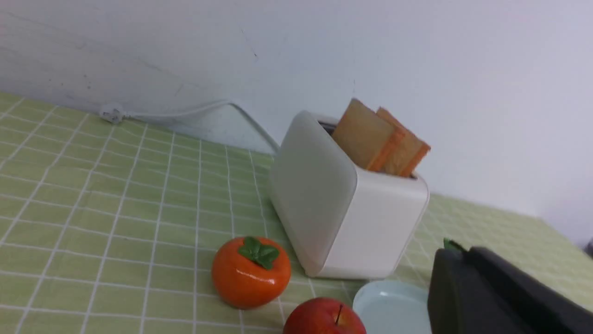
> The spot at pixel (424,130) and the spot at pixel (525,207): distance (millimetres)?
About 410 millimetres.
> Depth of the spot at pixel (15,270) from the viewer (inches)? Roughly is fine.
About 15 inches.
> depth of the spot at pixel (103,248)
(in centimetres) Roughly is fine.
About 44 centimetres.
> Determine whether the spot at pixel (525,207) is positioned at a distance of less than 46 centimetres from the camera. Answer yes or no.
No.
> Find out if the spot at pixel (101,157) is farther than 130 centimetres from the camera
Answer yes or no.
No.
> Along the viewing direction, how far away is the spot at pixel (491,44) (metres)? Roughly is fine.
About 0.83 metres.
